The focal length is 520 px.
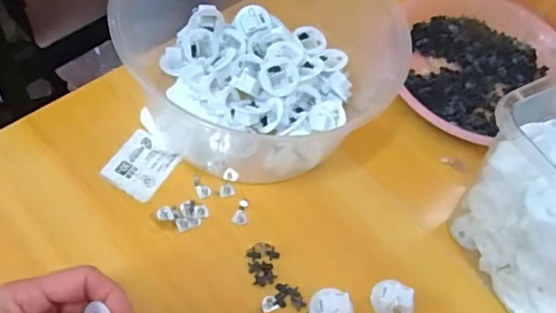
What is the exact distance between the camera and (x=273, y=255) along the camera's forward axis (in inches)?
15.81

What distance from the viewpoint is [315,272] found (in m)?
0.40

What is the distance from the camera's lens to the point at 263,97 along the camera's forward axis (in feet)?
1.55

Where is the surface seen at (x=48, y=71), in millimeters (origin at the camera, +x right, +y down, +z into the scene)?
(-337, -124, 752)

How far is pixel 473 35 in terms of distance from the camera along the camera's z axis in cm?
55.2

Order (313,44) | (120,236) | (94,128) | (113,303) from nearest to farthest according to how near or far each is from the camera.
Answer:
(113,303)
(120,236)
(94,128)
(313,44)

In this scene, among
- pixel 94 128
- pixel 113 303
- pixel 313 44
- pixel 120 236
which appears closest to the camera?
pixel 113 303

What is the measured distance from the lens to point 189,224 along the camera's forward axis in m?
0.41

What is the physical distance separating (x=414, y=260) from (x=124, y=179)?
0.812 ft

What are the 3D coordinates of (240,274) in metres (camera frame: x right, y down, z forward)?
(-0.029, 0.091, 0.392)

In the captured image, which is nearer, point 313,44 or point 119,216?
point 119,216

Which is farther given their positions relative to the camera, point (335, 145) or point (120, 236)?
point (335, 145)

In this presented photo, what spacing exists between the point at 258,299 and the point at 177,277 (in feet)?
0.21

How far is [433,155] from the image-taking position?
1.568 ft

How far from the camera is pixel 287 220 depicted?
16.56 inches

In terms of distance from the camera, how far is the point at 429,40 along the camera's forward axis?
0.55m

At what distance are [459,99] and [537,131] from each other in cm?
15.4

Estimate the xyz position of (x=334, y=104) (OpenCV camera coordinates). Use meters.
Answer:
(0.050, -0.046, 0.474)

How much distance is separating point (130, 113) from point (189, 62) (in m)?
0.07

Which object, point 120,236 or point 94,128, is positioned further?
point 94,128

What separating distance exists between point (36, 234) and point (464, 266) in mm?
341

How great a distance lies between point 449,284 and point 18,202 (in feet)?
1.15

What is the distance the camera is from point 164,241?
0.40m
